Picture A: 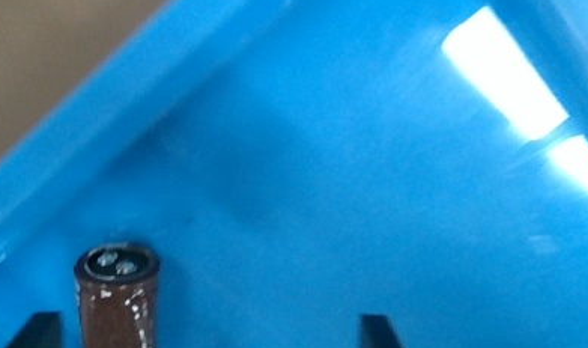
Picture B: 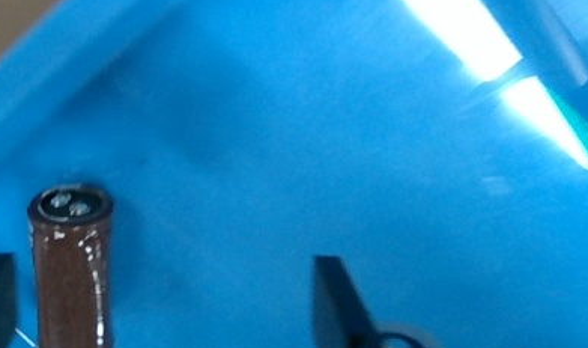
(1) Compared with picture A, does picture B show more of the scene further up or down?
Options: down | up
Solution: down
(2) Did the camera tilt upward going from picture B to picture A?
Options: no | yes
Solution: yes
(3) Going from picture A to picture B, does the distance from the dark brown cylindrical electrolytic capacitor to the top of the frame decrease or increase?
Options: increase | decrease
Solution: decrease
